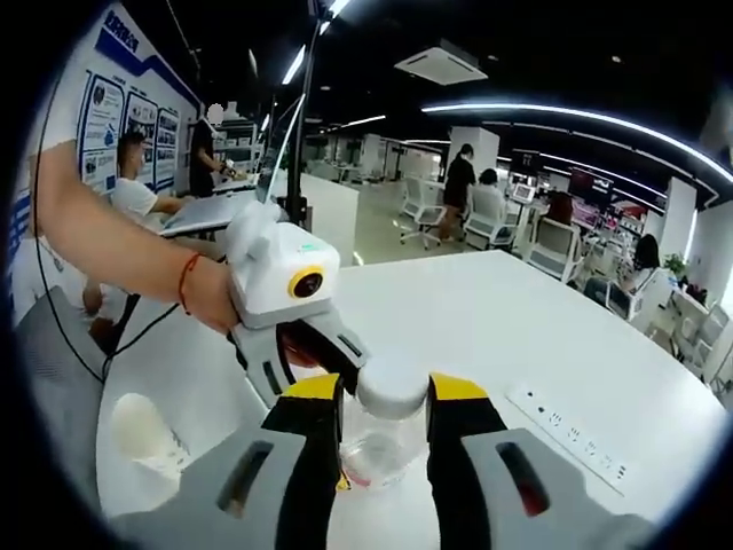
Question: Pick the farther one: the point at (299, 400) or the point at (238, 204).
Answer: The point at (238, 204)

Question: Quick one: depth of the cap at (389, 387)? A rough figure will do.
Answer: Approx. 0.1 m

Question: Compare the depth of the point at (243, 146) and the point at (310, 248); which is closer to the camera?
Answer: The point at (310, 248)

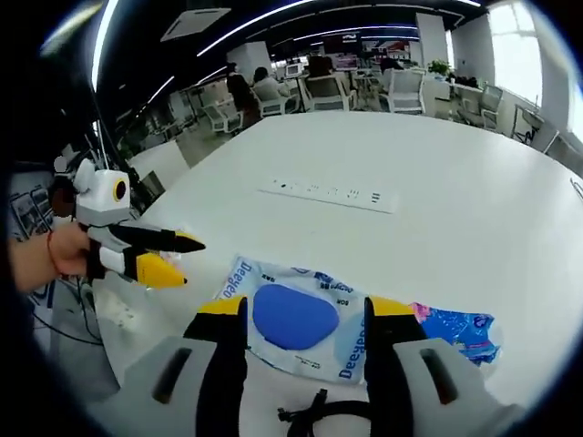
Question: Pick the farther one: the point at (168, 199) or the white power strip at (328, 193).
Answer: The point at (168, 199)

Question: Quick one: depth of the point at (300, 290)? A rough figure will do.
Answer: Approx. 0.2 m

Question: Compare the depth of the point at (176, 131) and the point at (458, 149); which is closer to the camera?
Answer: The point at (458, 149)

